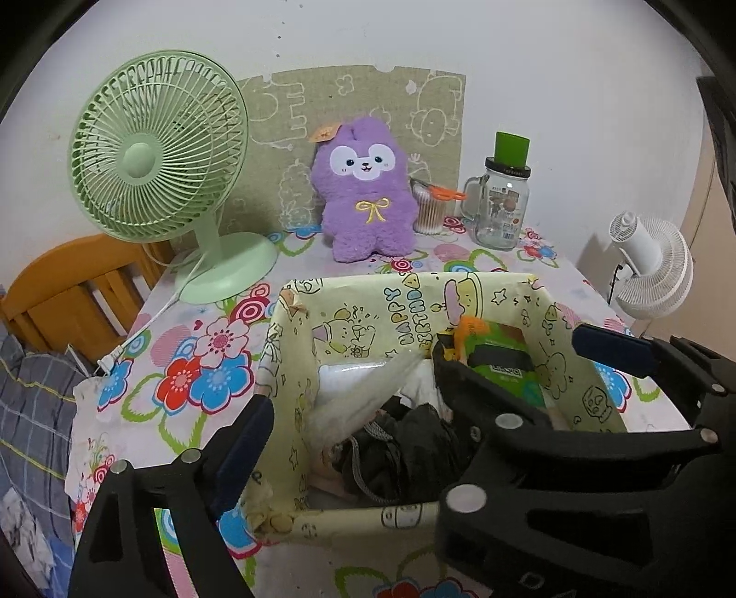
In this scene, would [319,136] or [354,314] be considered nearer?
[354,314]

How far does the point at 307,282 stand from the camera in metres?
0.187

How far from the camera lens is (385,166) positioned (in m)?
0.345

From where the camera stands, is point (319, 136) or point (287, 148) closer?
point (319, 136)

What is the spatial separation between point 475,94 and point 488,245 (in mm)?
277

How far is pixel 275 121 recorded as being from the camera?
0.342 meters

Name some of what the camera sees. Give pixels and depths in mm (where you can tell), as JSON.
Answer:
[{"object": "purple plush toy", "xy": [363, 193], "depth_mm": 342}, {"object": "green fan", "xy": [157, 152], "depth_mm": 163}, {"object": "glass jar", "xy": [501, 207]}, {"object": "clear plastic bag", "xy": [363, 386]}]

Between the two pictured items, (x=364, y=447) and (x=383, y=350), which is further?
(x=383, y=350)

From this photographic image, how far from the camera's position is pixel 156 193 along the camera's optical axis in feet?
0.629

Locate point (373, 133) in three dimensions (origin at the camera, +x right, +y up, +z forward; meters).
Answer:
(0.003, 0.277, 0.351)

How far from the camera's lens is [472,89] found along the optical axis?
0.338 m

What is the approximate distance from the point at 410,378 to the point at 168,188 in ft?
0.928

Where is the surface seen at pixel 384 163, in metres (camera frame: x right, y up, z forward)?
(0.018, 0.217, 0.344)

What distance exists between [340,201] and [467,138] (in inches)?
10.81

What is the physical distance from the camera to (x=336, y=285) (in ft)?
0.613

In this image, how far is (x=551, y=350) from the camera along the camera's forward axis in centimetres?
16.9

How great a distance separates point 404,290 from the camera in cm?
19.4

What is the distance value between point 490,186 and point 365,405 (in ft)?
1.183
